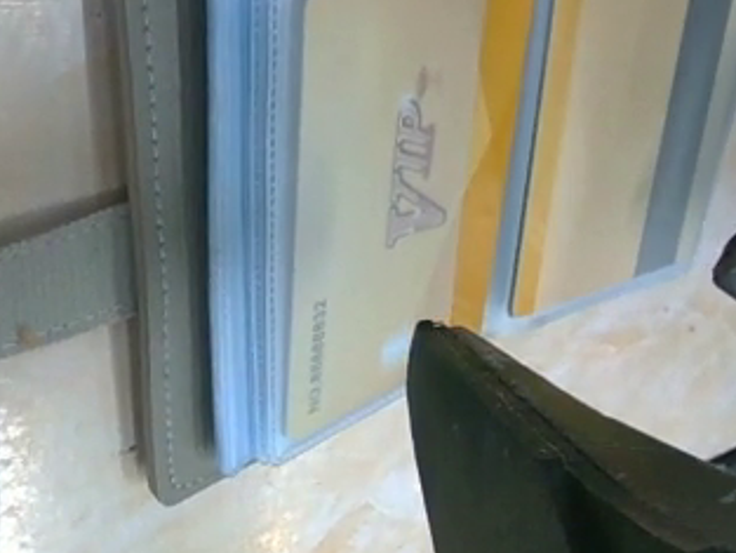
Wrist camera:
does the camera sit more than 4 inches from pixel [172, 382]
[1] No
[2] Yes
=> 2
does the camera sit more than 8 inches from pixel [111, 278]
[1] No
[2] Yes
=> 1
does the camera sit more than 10 inches from pixel [55, 264]
[1] No
[2] Yes
=> 1
does the camera sit more than 20 inches from pixel [687, 83]
[1] Yes
[2] No
=> 2
does the camera sit more than 3.8 inches from pixel [278, 191]
[1] Yes
[2] No
=> 1
does the camera sit more than 9 inches from pixel [109, 20]
[1] No
[2] Yes
=> 1
